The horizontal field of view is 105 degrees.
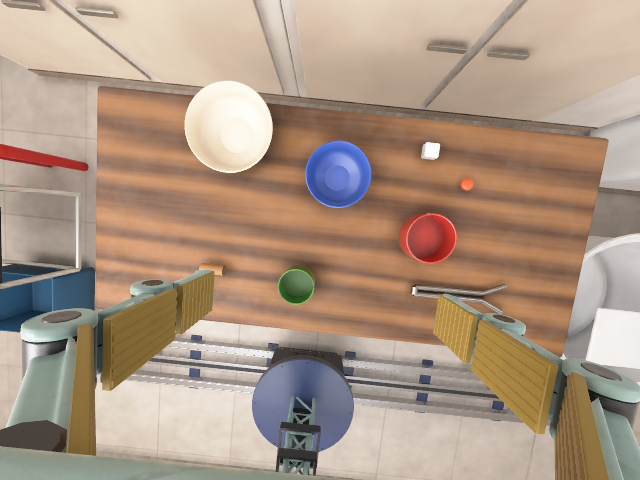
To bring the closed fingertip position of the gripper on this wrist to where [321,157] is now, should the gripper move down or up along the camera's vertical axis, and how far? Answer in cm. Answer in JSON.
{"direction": "up", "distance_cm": 22.0}

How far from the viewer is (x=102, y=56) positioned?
3.336 feet

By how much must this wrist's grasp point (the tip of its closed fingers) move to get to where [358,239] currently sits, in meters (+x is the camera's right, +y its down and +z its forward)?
(0.082, -0.050, 0.348)

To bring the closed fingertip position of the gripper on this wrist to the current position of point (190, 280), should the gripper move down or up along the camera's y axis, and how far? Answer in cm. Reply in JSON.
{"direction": "up", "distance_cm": 2.2}

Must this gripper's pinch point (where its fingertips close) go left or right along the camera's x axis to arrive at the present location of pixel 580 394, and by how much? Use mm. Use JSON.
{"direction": "right", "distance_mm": 84}

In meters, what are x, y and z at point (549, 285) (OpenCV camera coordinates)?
(0.515, 0.102, 0.547)

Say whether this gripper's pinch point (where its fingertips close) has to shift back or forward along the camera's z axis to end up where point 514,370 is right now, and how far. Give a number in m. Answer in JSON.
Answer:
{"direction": "back", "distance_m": 0.078}

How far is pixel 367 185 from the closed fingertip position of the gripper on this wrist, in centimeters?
33.9

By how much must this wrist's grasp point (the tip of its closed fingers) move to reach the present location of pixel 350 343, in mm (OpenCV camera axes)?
(172, 547, 1211)

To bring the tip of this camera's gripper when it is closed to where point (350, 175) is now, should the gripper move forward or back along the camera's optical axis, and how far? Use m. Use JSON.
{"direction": "forward", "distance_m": 0.326}

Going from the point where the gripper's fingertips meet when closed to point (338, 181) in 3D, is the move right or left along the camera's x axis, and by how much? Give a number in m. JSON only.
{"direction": "right", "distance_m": 0.036}

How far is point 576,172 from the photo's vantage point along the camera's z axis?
0.521 m

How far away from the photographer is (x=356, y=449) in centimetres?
147.1

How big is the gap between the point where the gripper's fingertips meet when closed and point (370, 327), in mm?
414

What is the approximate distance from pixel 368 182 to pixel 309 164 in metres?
0.122

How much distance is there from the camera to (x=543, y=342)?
56.0 centimetres

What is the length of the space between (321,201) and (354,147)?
12.3 centimetres

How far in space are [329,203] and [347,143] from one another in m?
0.120

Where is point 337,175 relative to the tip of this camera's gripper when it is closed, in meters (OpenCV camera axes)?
(0.034, -0.187, 0.328)

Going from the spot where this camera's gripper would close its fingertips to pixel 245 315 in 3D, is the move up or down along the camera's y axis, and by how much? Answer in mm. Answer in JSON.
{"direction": "down", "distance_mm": 125}
